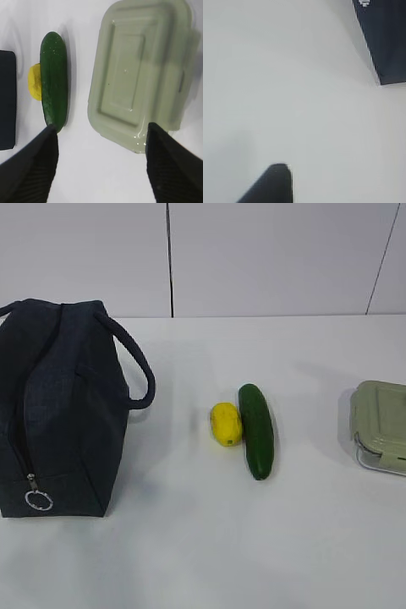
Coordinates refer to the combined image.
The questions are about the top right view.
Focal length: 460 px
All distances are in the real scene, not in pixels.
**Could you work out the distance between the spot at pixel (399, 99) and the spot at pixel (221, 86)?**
roughly 16.6 centimeters

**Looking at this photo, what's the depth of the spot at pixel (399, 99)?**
Somewhere near 42.1 centimeters.

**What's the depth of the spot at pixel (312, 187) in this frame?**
38.4 centimeters from the camera.

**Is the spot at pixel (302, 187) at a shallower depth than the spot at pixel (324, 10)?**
yes

